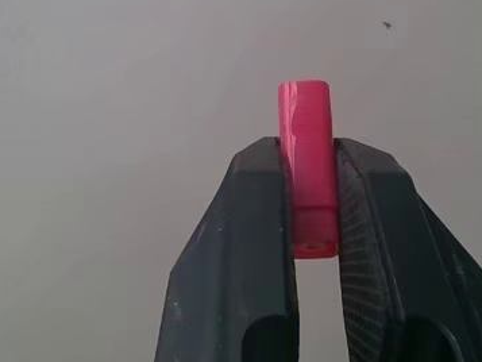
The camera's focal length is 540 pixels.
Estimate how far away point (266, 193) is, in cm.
7.6
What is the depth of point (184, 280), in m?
0.066
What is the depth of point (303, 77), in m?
0.146
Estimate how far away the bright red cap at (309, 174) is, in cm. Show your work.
Real span ~ 3.1 cm
Edge pixels: (302, 82), (316, 257)
Span in pixels = sqrt((316 - 302)**2 + (257 - 82)**2) = 176 px
Depth = focal length * real span / span in pixels = 540 * 3.1 / 176 = 9.5 cm
